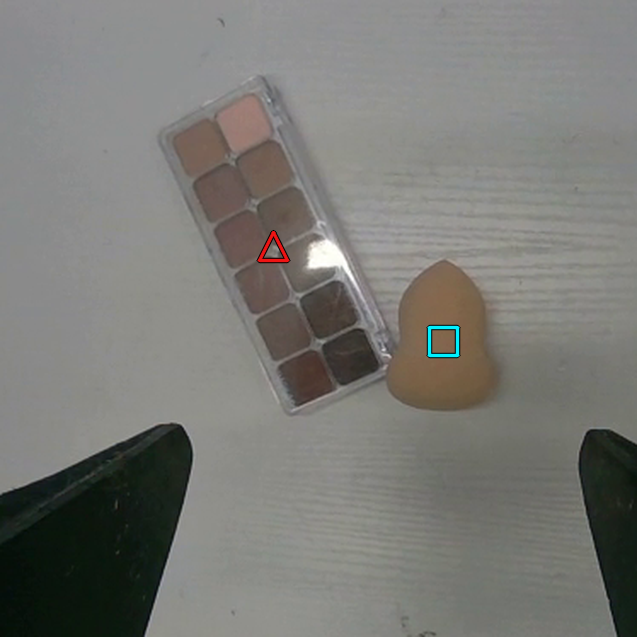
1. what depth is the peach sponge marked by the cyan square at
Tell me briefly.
23.6 cm, roughly.
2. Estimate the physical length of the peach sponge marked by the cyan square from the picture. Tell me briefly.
About 5.5 cm.
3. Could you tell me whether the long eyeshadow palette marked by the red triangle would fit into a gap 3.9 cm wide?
No.
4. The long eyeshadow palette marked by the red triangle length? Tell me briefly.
Probably 13.0 cm.
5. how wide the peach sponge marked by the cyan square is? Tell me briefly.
Around 3.4 cm across.
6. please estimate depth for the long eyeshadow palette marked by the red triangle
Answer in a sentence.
I'd estimate 27.1 cm.
